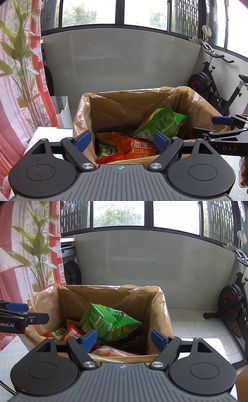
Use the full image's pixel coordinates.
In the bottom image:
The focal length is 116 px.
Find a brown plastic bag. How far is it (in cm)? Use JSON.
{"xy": [162, 309], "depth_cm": 18.8}
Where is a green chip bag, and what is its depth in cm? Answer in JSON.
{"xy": [108, 321], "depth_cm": 21.8}
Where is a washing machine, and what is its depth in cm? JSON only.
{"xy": [70, 267], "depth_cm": 116.3}
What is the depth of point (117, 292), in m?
0.287
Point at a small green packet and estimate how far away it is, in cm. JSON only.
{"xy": [60, 332], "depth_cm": 29.0}
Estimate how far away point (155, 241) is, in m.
1.152
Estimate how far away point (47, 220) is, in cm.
45.7
